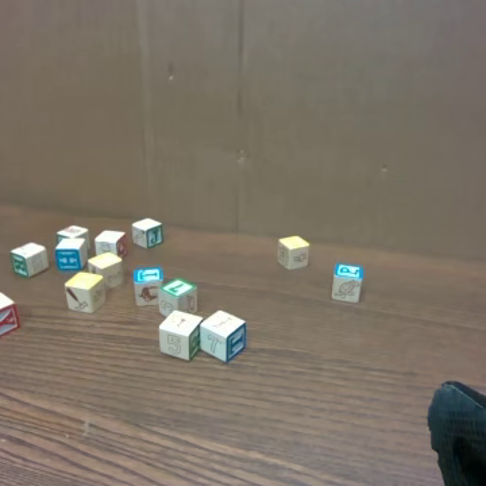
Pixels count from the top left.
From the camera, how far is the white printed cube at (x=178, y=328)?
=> 39.2 cm.
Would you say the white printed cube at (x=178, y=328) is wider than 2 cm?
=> Yes.
